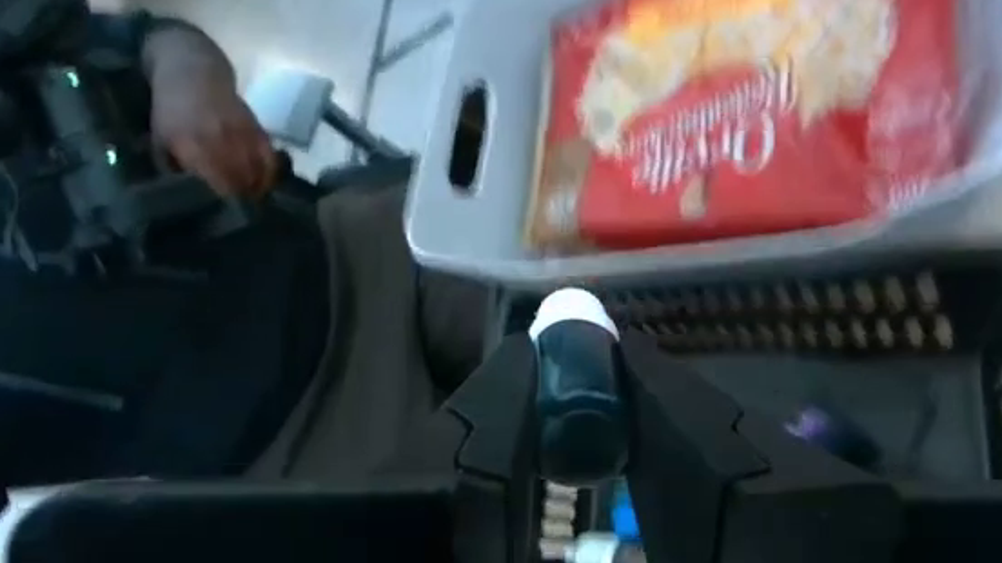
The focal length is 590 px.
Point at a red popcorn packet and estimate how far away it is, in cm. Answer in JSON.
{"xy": [756, 80], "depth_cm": 18.8}
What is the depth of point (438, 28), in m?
1.802
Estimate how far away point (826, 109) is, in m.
0.171
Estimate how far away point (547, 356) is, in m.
0.095
